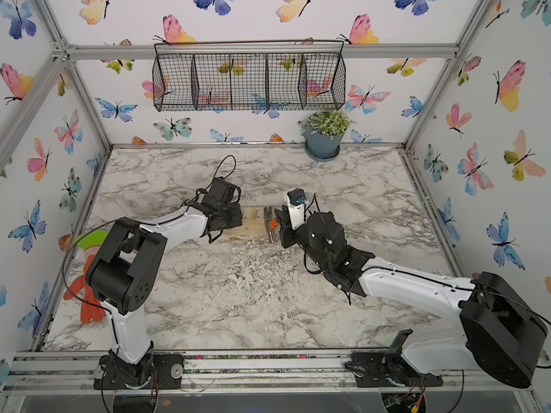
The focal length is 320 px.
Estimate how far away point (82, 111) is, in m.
1.09
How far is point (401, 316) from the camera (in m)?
0.84
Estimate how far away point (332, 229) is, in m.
0.62
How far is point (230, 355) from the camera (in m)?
0.78
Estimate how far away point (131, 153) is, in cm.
122.2
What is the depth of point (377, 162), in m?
1.19
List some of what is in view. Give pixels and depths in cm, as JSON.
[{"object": "blue pot green plant", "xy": [330, 126], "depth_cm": 107.2}]
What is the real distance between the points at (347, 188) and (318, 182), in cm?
10.0
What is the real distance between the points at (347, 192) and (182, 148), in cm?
63.4
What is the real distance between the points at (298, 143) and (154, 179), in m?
0.58
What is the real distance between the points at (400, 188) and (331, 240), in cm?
63.3
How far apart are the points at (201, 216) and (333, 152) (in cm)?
68.8
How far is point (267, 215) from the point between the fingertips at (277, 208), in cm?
13.2
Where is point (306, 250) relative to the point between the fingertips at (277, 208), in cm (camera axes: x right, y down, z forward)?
5.1, 7.9, -13.0
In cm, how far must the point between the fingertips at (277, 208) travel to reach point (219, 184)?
16.9
